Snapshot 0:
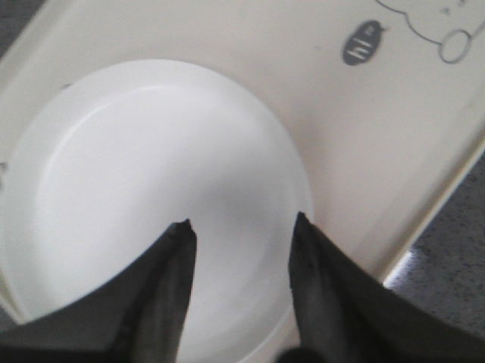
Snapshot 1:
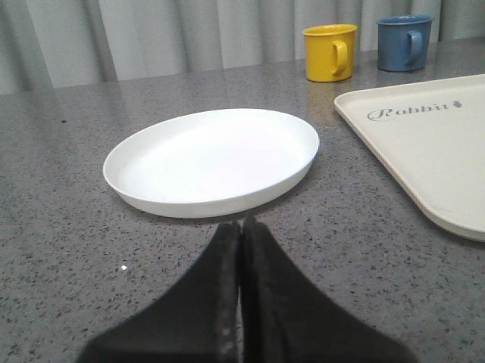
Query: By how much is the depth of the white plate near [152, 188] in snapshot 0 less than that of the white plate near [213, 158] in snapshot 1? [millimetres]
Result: 123 millimetres
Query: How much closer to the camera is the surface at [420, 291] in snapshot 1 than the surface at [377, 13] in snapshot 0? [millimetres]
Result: 36 millimetres
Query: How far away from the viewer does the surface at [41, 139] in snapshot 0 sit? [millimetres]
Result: 231 millimetres
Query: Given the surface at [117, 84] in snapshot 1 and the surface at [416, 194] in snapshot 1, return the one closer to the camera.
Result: The surface at [416, 194] in snapshot 1
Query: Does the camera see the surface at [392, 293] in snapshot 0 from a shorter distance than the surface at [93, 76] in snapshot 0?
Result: Yes
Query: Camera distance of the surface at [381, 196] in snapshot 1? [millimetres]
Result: 259 millimetres
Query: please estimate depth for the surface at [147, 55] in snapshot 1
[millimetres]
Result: 674 millimetres
